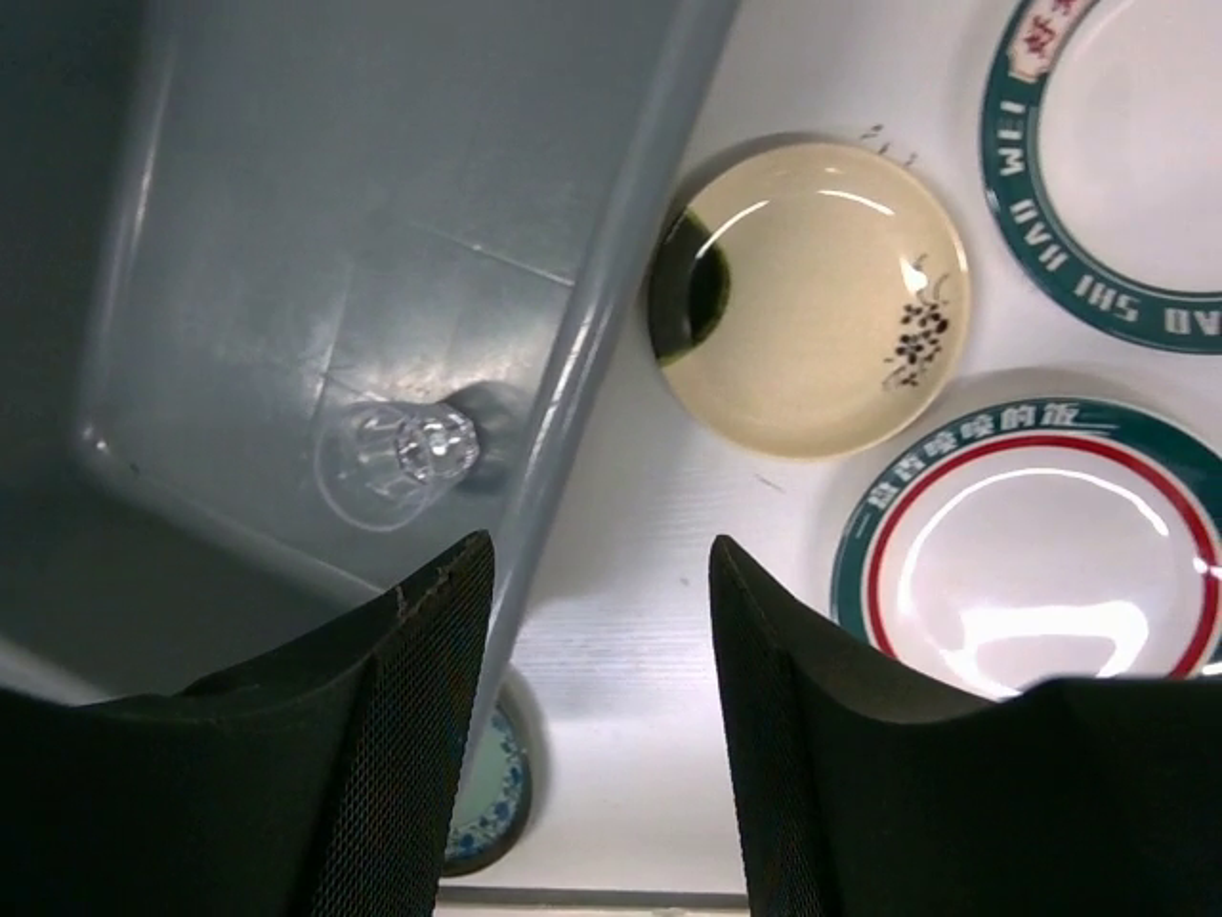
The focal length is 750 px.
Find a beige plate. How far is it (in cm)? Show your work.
Location: (812, 297)
Edge pixels: (704, 421), (917, 181)
Span in the image = sqrt((917 - 704)^2 + (421 - 181)^2) = 321 px
True span ≈ 15.2 cm
Depth = focal length * true span / span in the image = 750 * 15.2 / 321 = 35.5 cm
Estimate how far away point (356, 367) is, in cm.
43.1
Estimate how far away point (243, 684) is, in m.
0.075
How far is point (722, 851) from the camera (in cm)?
43.9
